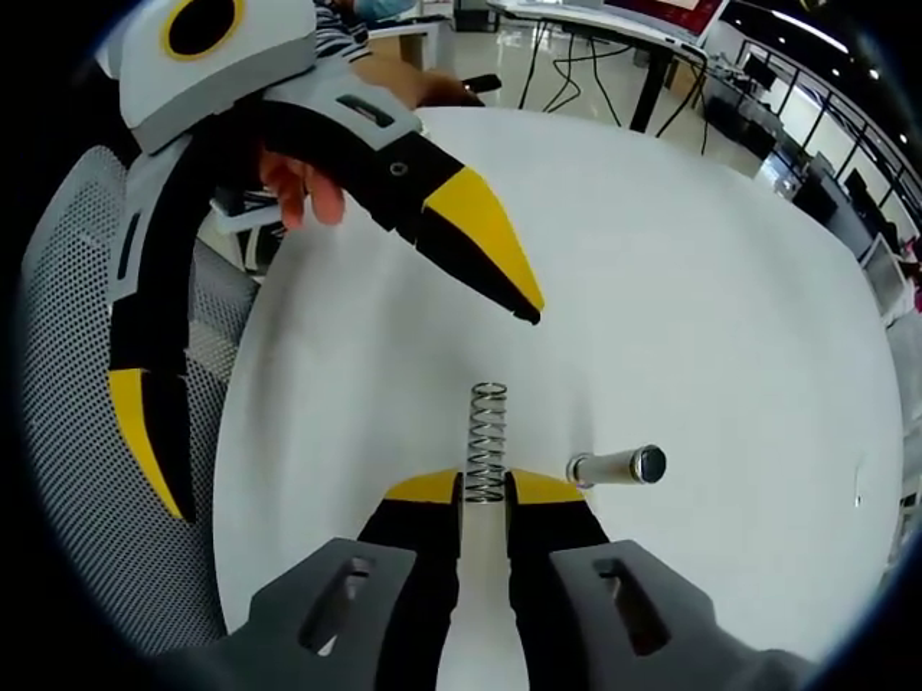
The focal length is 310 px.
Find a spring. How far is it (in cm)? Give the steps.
Position in the image: (484, 474)
Edge pixels: (469, 442), (505, 444)
Apparent size = √((505 - 469)² + (444 - 442)²) = 36 px
Physical size ≈ 1.5 cm
Distance = focal length · physical size / apparent size = 310 · 1.5 / 36 = 12.9 cm
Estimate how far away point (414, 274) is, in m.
0.170
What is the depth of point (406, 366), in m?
0.145
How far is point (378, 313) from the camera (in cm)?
15.9
